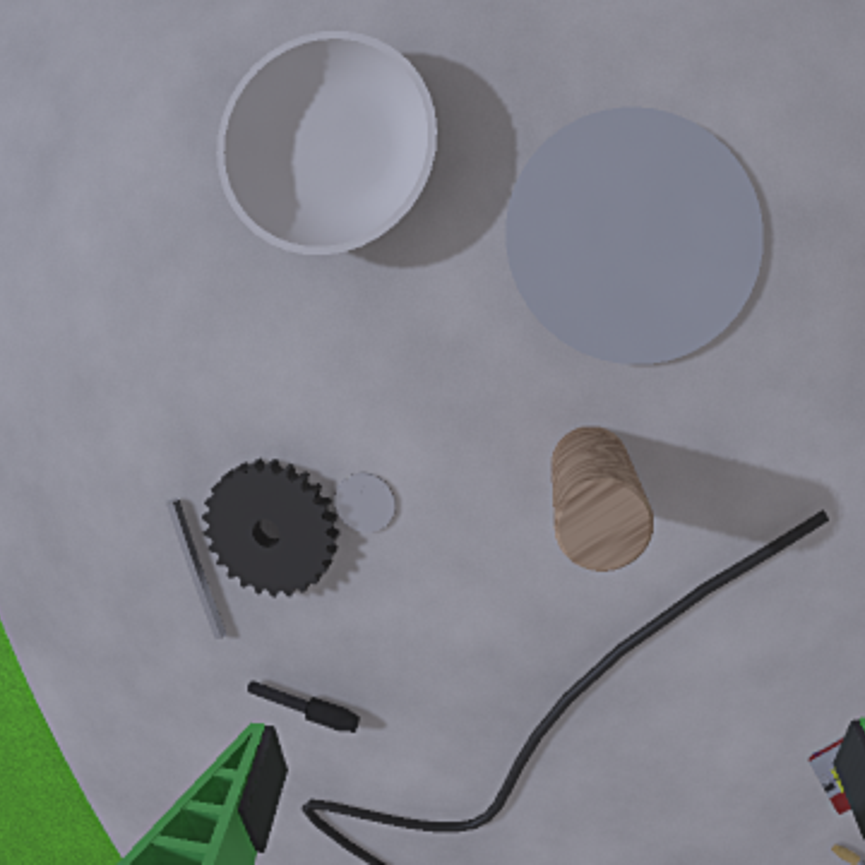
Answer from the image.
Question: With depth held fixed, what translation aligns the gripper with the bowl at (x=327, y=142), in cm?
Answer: 7.9 left, 9.1 up

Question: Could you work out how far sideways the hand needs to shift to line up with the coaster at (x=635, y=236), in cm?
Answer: 3.5 right

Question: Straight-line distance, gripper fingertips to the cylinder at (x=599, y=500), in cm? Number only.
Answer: 10.6

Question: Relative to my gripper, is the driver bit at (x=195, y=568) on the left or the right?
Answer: left

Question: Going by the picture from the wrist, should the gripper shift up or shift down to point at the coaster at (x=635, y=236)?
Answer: up

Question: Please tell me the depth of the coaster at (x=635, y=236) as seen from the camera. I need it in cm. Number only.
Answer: 25.5

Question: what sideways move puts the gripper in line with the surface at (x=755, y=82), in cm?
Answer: 8.2 right

